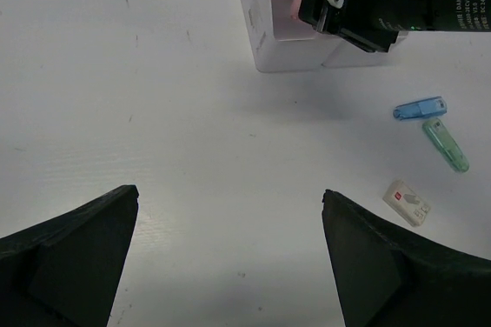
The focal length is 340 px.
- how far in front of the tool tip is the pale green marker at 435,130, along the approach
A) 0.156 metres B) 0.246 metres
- B
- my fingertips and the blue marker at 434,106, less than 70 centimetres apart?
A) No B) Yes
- B
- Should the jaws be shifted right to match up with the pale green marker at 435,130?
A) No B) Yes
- B
